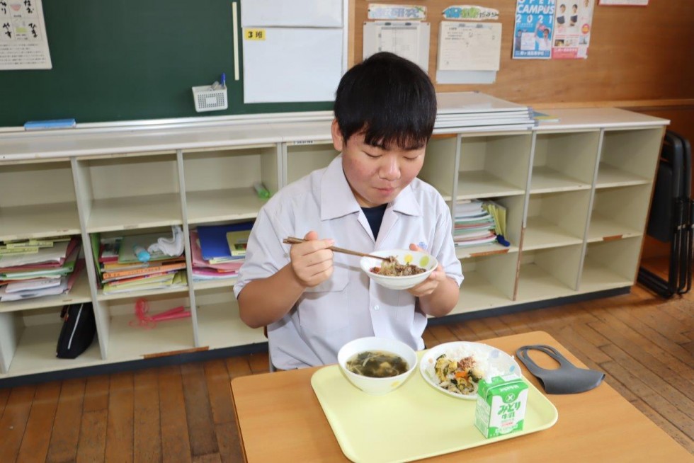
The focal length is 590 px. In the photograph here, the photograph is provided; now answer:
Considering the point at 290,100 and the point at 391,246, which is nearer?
the point at 391,246

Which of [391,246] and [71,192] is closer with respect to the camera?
[391,246]

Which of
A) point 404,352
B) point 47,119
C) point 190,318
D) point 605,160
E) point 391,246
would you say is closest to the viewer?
point 404,352

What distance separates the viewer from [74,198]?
264 centimetres

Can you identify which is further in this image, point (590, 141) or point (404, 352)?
point (590, 141)

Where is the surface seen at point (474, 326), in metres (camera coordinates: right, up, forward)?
(0.67, -0.50, 3.09)

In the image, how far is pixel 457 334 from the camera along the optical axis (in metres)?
3.00

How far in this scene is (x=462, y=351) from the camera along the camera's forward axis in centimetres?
124

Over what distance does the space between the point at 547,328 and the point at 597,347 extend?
26cm

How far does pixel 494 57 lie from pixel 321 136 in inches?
45.2

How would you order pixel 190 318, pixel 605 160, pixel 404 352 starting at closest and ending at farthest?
pixel 404 352, pixel 190 318, pixel 605 160

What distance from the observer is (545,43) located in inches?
122

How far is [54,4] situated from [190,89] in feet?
1.95

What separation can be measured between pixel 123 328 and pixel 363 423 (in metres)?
2.02

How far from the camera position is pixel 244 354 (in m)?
2.78

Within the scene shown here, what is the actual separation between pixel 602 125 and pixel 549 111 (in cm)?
36

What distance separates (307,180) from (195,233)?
145cm

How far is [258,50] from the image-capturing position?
8.48 ft

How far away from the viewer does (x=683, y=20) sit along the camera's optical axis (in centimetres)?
336

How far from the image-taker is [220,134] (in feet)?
8.06

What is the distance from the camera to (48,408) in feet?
7.80

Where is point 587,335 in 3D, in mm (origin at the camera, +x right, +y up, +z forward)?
(1222, -531, 2982)

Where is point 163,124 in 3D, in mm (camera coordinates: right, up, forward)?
(-795, 463, 2549)
